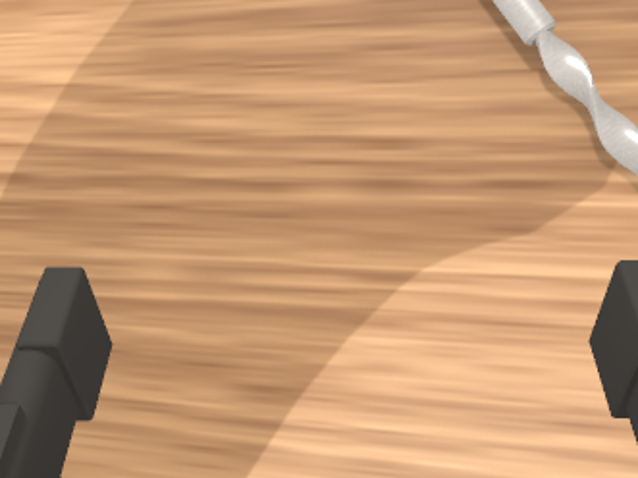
Taking depth into account, pixel column 313, row 399 and pixel column 546, row 322 are 7.3cm apart.
Pixel column 276, row 130 appears at a camera distance of 23.4cm.
In this image, the depth of pixel column 423, row 128 is roughly 22.3cm.
